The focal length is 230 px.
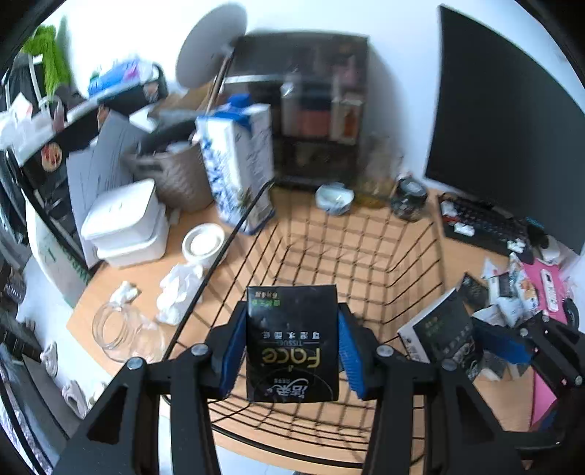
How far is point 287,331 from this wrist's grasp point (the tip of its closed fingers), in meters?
0.03

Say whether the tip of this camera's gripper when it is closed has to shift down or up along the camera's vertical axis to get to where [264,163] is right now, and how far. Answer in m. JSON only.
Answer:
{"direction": "up", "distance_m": 0.160}

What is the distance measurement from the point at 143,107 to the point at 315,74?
35.3cm

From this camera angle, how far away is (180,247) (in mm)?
358

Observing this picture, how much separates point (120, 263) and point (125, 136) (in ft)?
0.82

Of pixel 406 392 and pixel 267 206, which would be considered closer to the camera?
pixel 406 392

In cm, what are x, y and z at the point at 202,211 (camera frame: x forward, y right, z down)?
(41.3, -17.3, -7.3)

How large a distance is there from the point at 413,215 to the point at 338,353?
0.36 meters

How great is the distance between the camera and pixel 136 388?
0.05 m

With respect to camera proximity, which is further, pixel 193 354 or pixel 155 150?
pixel 155 150

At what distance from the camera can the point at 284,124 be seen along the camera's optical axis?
346mm

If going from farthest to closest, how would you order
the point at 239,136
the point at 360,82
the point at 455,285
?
the point at 455,285, the point at 360,82, the point at 239,136

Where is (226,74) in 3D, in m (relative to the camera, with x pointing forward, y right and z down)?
(0.295, -0.112, -0.307)

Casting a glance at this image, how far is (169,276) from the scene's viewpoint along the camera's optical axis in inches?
10.66

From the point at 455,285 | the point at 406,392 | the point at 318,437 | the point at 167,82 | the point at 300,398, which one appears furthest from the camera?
the point at 167,82

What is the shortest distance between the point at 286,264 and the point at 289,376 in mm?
242

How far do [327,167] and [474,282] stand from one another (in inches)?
13.17

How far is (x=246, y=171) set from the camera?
11.25 inches

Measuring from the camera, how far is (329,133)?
337 millimetres

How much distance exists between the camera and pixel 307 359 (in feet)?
0.33

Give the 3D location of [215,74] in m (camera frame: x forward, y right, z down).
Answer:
(0.323, -0.147, -0.341)

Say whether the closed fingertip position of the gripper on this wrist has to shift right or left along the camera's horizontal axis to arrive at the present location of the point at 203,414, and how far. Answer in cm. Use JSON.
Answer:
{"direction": "left", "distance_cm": 2.6}

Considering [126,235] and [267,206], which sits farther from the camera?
[267,206]

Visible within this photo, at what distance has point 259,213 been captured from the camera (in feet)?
1.17

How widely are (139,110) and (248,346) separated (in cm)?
49.4

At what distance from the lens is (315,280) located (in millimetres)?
317

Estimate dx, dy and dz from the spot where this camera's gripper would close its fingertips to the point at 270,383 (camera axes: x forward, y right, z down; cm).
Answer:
(-3.4, -1.0, 3.2)
